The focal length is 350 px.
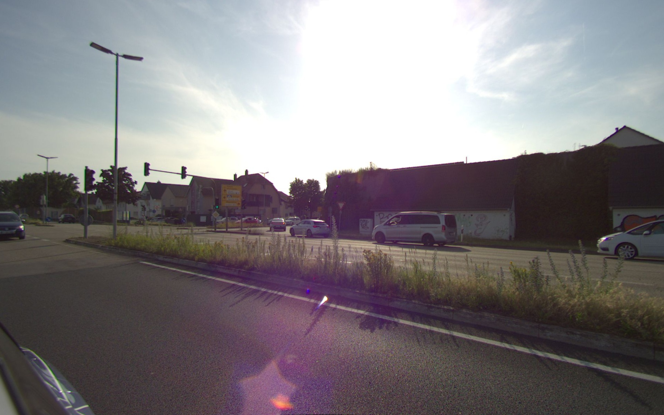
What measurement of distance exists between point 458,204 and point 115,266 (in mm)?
25056

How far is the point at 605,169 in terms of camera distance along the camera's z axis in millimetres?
23683

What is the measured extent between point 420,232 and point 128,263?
47.4 feet

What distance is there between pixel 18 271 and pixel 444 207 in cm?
2670

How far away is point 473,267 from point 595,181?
21.1m

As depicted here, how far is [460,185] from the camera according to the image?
29.5 metres

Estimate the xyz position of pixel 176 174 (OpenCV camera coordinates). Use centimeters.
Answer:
(-1422, -292, 3266)

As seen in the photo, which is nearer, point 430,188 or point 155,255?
point 155,255

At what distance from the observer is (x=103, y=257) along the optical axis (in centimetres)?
1197

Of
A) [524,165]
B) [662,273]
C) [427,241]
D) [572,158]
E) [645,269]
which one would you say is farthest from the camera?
[524,165]

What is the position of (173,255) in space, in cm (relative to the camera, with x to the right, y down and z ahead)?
(-471, 147, 1063)

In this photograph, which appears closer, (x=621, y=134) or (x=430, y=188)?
(x=430, y=188)

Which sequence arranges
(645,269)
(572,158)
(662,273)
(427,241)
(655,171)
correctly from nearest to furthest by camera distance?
(662,273)
(645,269)
(427,241)
(655,171)
(572,158)

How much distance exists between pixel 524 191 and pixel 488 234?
449cm

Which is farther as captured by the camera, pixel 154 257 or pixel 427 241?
pixel 427 241

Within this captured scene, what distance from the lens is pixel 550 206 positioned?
2579 cm

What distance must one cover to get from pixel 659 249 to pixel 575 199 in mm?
13117

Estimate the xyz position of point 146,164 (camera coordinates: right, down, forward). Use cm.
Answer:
(-1587, -358, 3038)

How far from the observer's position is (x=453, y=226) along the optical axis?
61.8 feet

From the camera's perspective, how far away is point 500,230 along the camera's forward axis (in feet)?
85.5

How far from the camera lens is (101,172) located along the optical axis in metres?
71.9

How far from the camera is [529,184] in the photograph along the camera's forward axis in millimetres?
26852

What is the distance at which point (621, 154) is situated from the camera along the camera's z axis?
23.5 metres
